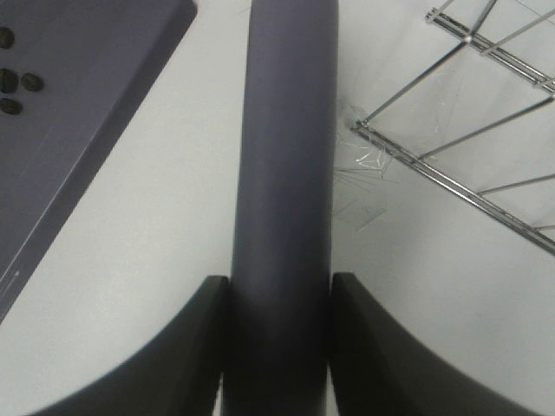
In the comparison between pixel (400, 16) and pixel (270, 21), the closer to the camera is pixel (270, 21).
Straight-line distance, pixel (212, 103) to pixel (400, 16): 0.12m.
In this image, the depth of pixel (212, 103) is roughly 0.23m.
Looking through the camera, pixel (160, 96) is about 0.23m away.
